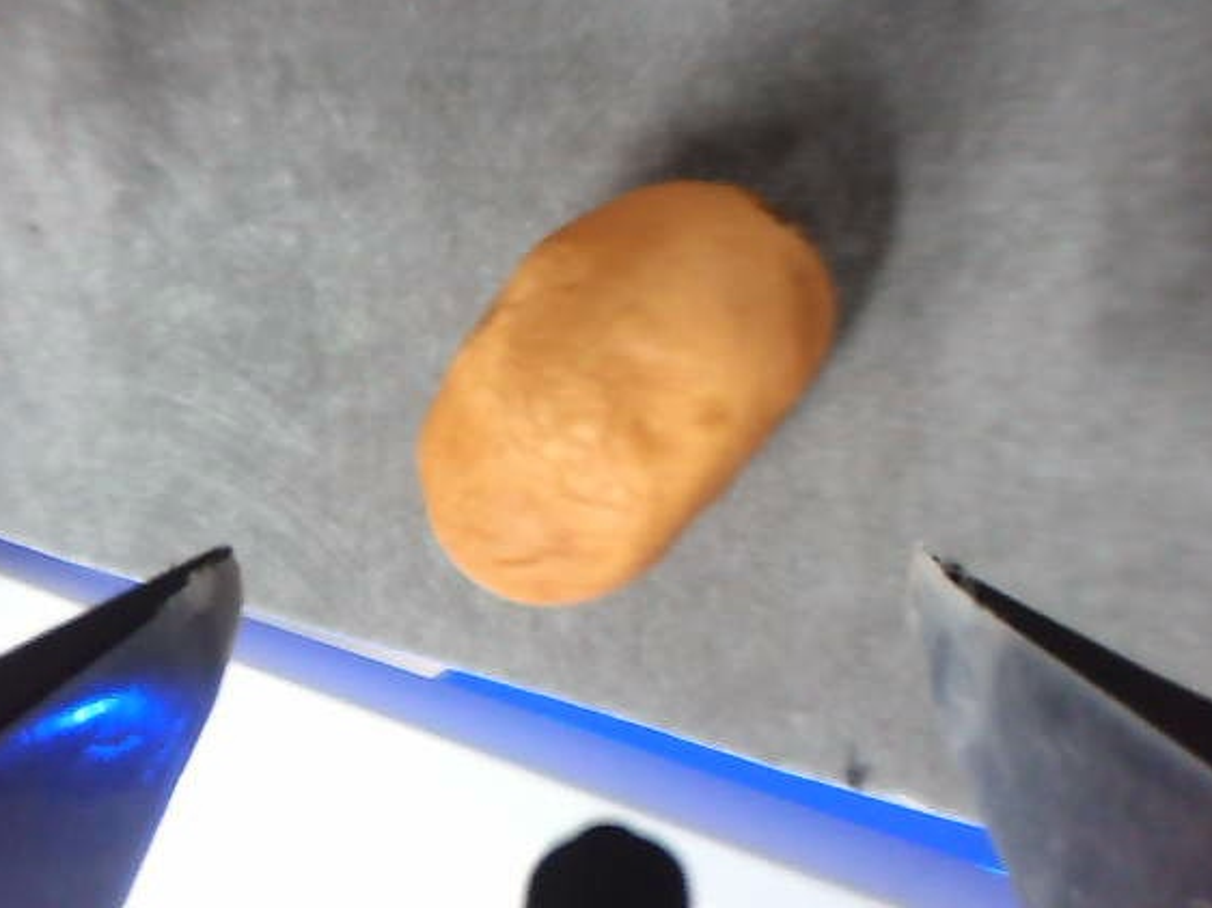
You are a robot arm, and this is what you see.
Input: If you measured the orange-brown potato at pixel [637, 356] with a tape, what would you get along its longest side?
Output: 88 mm.
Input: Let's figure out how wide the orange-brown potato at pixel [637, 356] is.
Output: 53 mm.
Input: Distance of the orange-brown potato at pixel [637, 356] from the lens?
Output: 161 mm.
